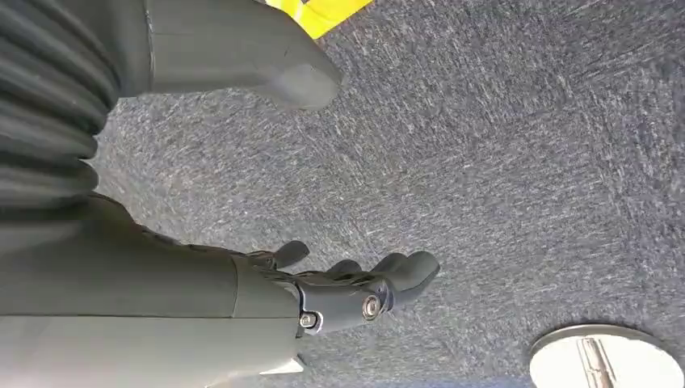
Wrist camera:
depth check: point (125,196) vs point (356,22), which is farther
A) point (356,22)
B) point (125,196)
B
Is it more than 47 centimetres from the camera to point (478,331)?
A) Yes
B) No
A
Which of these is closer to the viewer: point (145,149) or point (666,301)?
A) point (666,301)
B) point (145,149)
A
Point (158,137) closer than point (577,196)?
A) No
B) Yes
A
